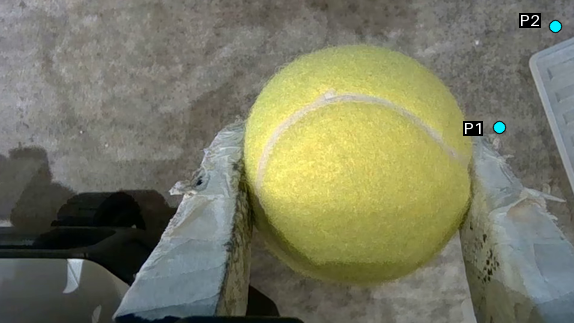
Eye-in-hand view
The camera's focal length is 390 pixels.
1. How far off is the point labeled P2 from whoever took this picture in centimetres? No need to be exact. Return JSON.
{"estimate_cm": 48}
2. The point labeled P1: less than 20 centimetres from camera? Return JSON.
{"estimate": false}
